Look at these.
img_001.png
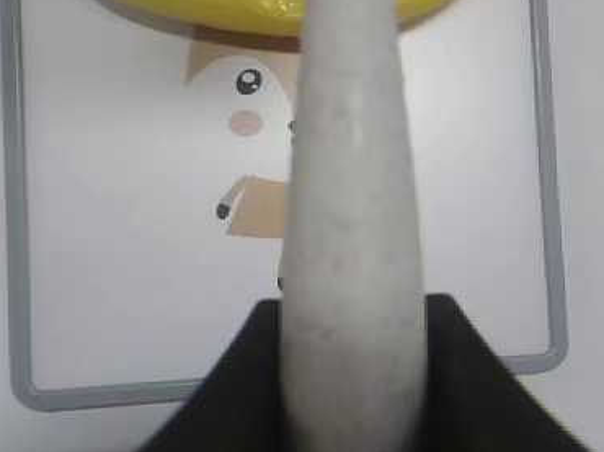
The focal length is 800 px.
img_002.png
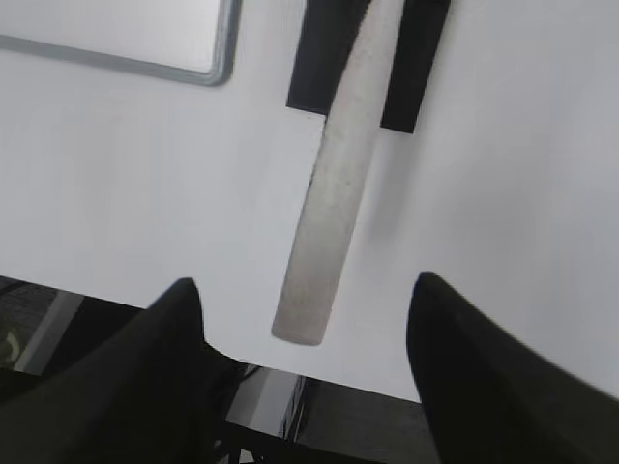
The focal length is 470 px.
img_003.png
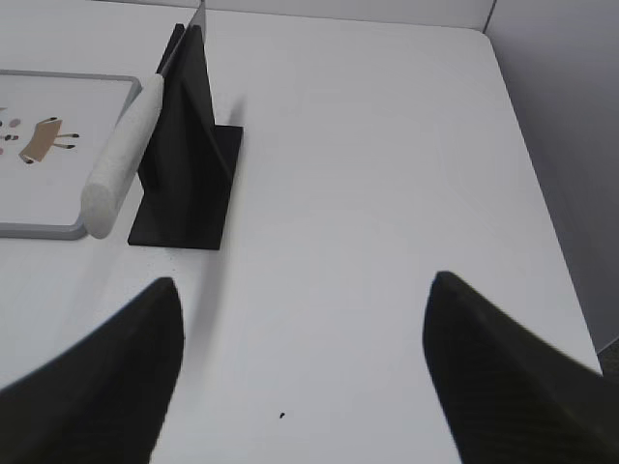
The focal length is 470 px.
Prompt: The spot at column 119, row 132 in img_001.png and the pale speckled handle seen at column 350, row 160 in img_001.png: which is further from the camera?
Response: spot at column 119, row 132 in img_001.png

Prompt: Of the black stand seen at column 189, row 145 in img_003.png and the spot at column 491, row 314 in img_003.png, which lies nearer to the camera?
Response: spot at column 491, row 314 in img_003.png

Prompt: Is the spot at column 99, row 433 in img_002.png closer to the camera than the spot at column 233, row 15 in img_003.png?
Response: Yes

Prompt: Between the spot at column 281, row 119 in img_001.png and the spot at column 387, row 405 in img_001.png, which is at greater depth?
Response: spot at column 281, row 119 in img_001.png

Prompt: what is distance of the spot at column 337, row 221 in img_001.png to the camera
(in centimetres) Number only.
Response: 9.9

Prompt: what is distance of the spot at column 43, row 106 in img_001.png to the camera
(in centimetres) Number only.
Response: 32.7

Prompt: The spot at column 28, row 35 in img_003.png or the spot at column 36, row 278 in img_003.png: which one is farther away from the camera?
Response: spot at column 28, row 35 in img_003.png

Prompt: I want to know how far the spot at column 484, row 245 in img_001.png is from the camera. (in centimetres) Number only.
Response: 33.1

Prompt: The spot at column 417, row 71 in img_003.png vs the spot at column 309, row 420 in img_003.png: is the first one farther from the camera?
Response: Yes

